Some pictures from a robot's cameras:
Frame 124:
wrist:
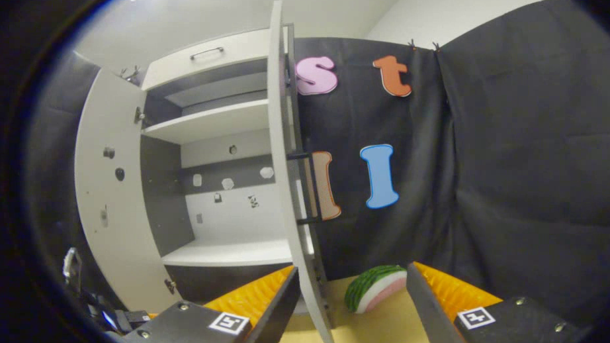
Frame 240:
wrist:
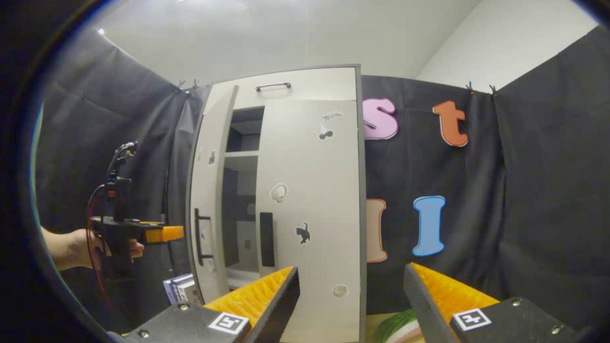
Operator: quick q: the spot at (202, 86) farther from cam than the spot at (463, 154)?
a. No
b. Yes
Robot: b
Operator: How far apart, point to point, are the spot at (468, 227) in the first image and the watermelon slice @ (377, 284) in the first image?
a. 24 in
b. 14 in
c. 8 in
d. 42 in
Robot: a
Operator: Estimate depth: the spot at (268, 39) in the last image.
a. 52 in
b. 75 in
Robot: b
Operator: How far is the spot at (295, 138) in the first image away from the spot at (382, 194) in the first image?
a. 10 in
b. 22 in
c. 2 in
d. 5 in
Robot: b
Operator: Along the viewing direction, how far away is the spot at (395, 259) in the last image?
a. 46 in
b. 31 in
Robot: b
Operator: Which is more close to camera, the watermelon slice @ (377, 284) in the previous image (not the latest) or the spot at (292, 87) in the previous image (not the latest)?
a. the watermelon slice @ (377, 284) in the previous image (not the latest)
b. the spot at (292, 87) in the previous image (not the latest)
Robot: b
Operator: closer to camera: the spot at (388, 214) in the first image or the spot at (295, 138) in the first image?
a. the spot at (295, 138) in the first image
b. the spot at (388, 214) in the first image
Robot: a
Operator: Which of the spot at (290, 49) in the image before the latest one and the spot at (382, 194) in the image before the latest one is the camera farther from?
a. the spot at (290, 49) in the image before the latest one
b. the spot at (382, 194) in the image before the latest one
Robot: b
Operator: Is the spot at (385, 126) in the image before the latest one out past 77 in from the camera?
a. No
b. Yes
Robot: a
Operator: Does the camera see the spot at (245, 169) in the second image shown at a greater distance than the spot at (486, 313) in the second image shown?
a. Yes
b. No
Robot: a
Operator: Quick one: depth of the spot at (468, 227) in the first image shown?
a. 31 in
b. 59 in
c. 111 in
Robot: a
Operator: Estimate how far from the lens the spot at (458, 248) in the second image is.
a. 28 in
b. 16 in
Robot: a
